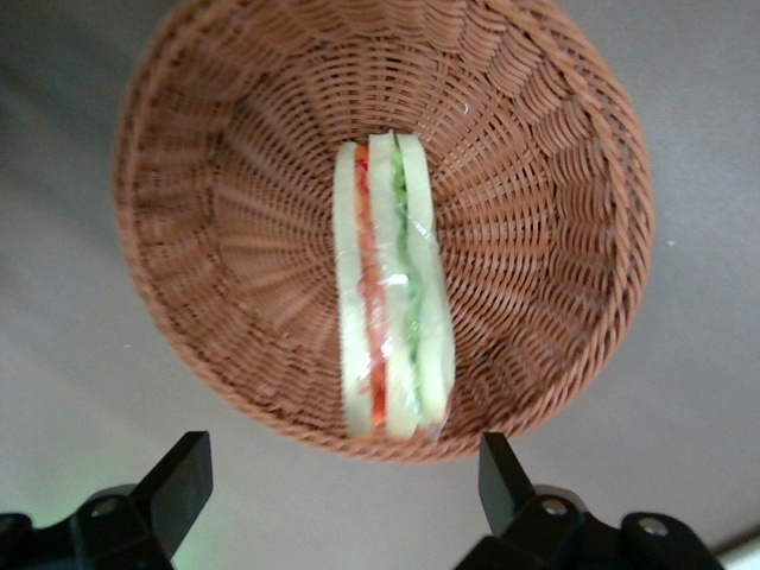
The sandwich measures 5 cm across.
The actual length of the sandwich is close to 15 cm.
